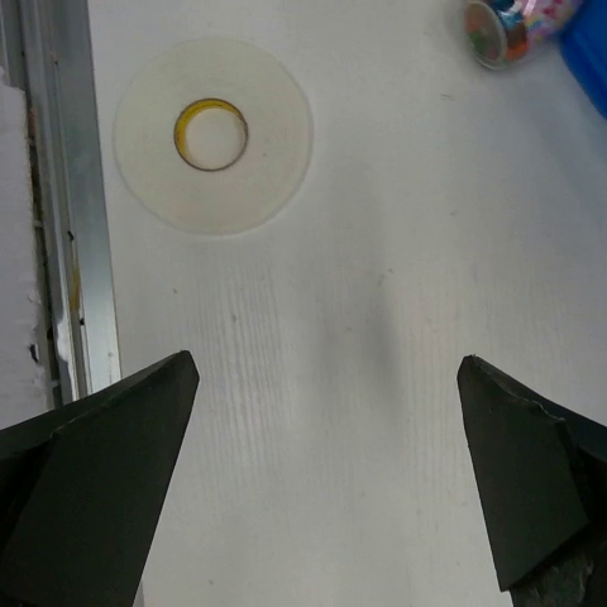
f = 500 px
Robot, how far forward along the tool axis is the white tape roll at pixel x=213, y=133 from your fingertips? Around 17.6 centimeters forward.
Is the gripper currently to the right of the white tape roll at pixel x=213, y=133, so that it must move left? yes
